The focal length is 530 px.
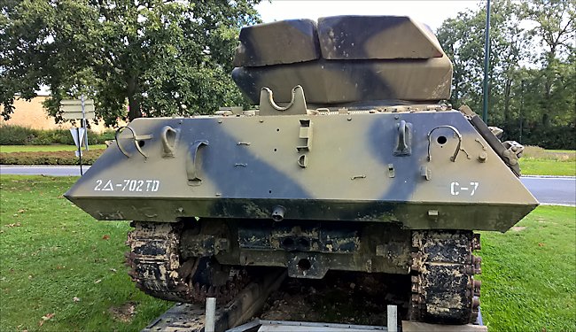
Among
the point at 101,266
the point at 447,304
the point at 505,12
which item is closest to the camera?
the point at 447,304

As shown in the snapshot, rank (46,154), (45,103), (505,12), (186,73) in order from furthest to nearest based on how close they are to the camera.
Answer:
(505,12)
(46,154)
(45,103)
(186,73)

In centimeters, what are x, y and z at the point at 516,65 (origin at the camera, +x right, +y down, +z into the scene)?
(1706, -755, 3938)

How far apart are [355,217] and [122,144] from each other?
1982mm

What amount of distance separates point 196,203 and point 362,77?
2446 millimetres

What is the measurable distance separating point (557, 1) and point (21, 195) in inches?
1470

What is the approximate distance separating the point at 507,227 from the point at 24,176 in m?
17.7

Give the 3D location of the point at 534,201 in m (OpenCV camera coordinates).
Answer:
(1.56, 0.22, 3.33)

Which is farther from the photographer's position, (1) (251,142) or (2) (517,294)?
(2) (517,294)

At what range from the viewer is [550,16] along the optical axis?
124 ft

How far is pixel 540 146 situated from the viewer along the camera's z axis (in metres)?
39.3

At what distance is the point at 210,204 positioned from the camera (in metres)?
3.89

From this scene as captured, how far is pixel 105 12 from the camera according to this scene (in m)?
12.3

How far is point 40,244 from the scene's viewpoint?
809 centimetres

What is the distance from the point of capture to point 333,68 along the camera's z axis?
548 centimetres

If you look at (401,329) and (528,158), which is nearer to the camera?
(401,329)

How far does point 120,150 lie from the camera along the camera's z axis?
4.21m

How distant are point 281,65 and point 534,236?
18.8ft

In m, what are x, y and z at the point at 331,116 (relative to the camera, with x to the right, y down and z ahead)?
(0.34, -0.38, 4.05)

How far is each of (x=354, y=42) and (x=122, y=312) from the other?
12.3 feet

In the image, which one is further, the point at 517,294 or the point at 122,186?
the point at 517,294

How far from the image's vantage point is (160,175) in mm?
4000

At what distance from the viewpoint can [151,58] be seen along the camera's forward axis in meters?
11.9
